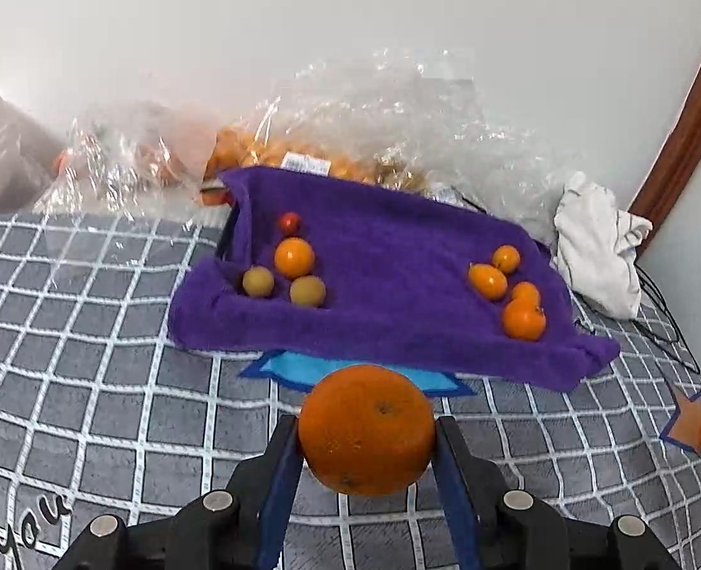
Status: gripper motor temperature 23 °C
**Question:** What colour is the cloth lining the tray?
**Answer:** The cloth is purple.

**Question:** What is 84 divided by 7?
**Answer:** 84 divided by 7 is 12.

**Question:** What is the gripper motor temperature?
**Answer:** The gripper motor temperature is 23 °C.

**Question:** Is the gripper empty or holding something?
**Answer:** The gripper is holding a fruit.

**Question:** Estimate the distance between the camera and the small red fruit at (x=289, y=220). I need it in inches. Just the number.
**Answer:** 14.3

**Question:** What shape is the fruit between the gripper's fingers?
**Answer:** Round, slightly flattened

